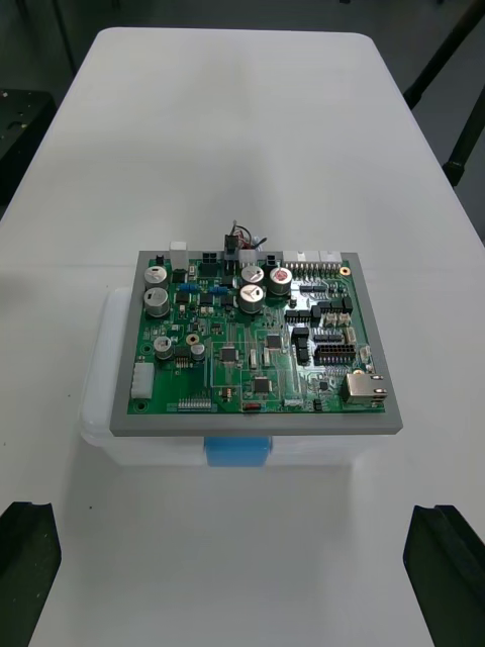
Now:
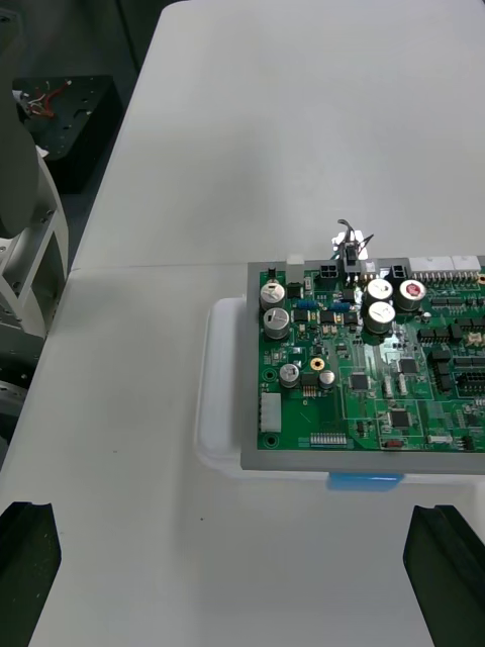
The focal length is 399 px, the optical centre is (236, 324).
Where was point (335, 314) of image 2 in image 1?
[214, 297]
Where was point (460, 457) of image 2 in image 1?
[310, 417]
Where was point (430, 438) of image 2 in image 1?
[286, 401]
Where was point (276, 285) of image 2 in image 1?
[159, 268]
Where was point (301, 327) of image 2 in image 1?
[181, 307]
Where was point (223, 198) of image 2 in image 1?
[140, 205]
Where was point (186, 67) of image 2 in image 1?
[116, 85]
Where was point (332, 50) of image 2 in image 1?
[254, 83]
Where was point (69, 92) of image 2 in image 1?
[4, 104]
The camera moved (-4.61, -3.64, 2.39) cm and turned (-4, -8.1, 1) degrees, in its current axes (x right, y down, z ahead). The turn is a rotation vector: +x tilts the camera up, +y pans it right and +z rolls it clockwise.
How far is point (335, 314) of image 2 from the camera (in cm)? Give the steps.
Match in image 1: (214, 297)
Lens distortion: small
With the camera's turn undone = (214, 297) rotated by (4, 8.1, -1) degrees = (270, 269)
Parallax in x = 270 - 335 = -65 px
Pixels from centre = 270 - 236 = 34 px
Depth = (focal length * move right - pixels from centre * move ahead) / parallax = (399 * (-4.61) - 34 * 2.39) / (-65) = (-1839.39 - 81.26) / (-65) = -1920.65 / (-65) = 29.5 cm
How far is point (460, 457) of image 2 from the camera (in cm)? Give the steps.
Match in image 1: (310, 417)
Lens distortion: small
With the camera's turn undone = (310, 417) rotated by (4, 8.1, -1) degrees = (370, 389)
Parallax in x = 370 - 460 = -90 px
Pixels from centre = 370 - 236 = 134 px
Depth = (focal length * move right - pixels from centre * move ahead) / parallax = (399 * (-4.61) - 134 * 2.39) / (-90) = (-1839.39 - 320.26) / (-90) = -2159.65 / (-90) = 24.0 cm
